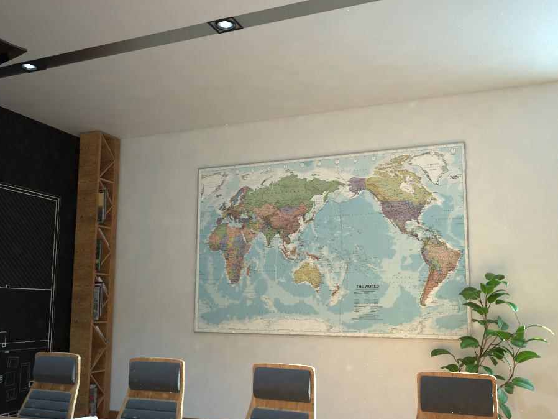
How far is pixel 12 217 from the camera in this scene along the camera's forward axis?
6.43 m

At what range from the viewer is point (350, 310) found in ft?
19.7

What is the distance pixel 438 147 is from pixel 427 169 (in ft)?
0.84

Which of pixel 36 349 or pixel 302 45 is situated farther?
pixel 36 349

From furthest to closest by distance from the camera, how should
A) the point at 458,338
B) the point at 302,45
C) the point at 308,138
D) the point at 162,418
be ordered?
1. the point at 308,138
2. the point at 458,338
3. the point at 302,45
4. the point at 162,418

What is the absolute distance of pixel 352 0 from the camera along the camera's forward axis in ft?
13.7

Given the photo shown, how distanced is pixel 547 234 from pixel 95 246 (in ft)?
17.1

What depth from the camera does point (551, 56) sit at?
5.05 meters

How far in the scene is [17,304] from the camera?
6.40m

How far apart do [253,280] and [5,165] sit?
3.17 m

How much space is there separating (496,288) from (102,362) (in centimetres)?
487

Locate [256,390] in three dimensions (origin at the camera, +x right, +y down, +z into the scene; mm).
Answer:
(-130, 1067, 3201)

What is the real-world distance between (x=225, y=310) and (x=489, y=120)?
3640 millimetres

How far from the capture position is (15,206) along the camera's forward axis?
6.49m

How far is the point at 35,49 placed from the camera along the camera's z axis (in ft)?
16.4

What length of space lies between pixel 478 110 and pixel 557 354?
2.57 meters

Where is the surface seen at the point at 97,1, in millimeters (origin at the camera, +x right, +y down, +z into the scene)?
(-1357, -1553, 4213)

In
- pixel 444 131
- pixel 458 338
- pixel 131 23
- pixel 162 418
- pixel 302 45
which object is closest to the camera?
pixel 162 418

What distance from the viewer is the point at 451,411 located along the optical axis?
2.79m

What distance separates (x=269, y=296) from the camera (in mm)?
6395

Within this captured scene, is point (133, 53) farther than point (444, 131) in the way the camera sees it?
No

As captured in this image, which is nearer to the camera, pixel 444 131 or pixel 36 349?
pixel 444 131

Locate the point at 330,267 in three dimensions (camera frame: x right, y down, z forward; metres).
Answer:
(0.58, 0.65, 6.17)
